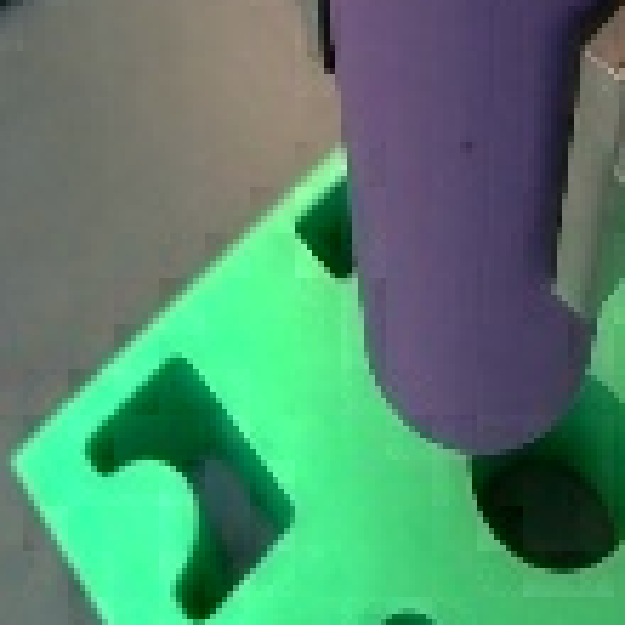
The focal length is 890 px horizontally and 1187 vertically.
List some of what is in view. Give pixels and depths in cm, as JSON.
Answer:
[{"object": "board", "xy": [343, 519], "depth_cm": 26.0}, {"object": "cylinder", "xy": [463, 82], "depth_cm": 12.0}]

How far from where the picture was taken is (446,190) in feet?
0.436

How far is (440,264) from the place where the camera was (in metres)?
0.143

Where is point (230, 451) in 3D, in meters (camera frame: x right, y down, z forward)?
(-0.027, 0.035, 0.306)

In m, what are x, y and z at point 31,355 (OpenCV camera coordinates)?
(-0.108, 0.012, 0.358)

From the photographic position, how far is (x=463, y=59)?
118 millimetres

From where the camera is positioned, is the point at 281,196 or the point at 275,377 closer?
the point at 275,377

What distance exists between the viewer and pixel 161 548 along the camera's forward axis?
0.263 m

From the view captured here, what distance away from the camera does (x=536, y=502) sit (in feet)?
0.987

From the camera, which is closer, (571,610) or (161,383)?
(571,610)

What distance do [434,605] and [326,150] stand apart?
0.608 feet

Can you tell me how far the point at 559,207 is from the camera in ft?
0.445

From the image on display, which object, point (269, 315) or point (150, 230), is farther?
point (150, 230)

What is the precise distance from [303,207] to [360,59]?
0.597 ft

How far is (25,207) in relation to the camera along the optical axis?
1.284 feet

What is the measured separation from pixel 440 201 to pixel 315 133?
26.4 cm

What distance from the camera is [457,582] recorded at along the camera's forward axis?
0.247 metres

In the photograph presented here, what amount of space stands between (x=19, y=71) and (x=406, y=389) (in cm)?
31.7
